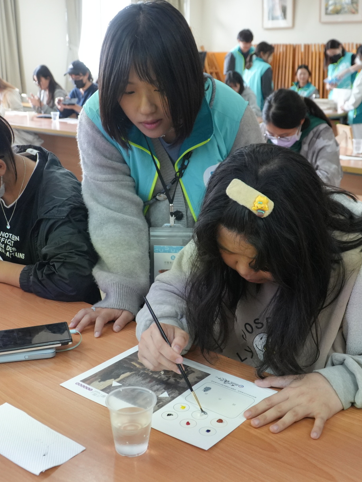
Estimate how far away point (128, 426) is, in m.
0.728
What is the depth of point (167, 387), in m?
0.919
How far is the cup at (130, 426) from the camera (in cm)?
76.3
